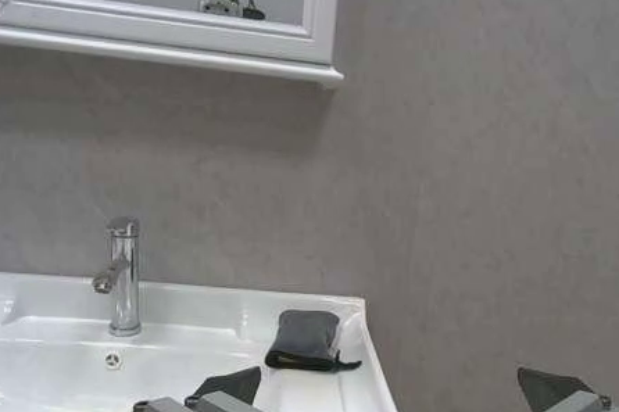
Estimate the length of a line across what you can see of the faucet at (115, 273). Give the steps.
Physical size ≈ 20.0 cm
Edges: (114, 218), (117, 336)
Size in the image = sqrt((117 - 114)^2 + (336 - 218)^2) = 118 px
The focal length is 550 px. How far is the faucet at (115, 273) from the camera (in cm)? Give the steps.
Depth = focal length * physical size / size in the image = 550 * 20.0 / 118 = 93.2 cm
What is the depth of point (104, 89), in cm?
90.1
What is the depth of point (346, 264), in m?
1.02
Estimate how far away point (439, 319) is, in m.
1.07
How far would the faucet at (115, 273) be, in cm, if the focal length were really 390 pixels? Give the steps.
Depth = focal length * physical size / size in the image = 390 * 20.0 / 118 = 66.1 cm
